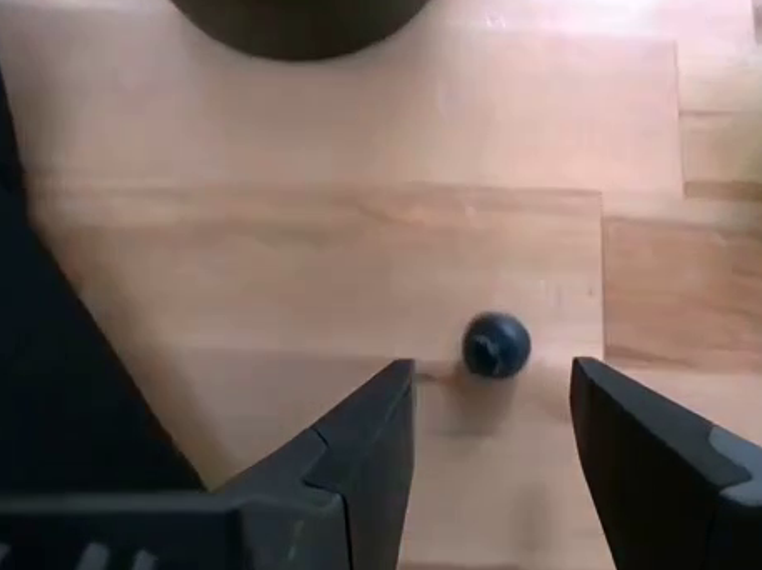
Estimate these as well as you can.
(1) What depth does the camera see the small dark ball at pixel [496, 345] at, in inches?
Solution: 4.6 in
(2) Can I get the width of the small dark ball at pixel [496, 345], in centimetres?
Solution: 1.5 cm
